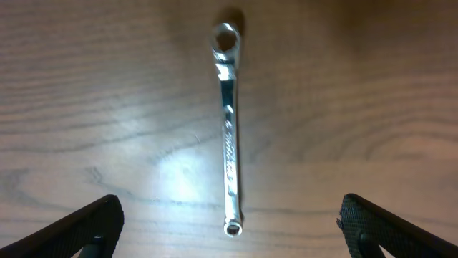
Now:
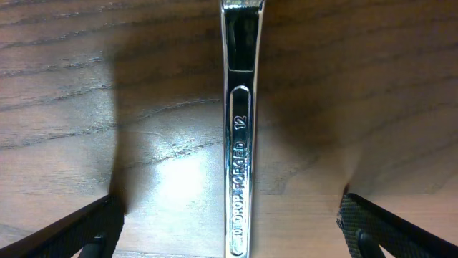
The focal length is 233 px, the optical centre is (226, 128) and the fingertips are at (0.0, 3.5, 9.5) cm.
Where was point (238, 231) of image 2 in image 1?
[231, 192]
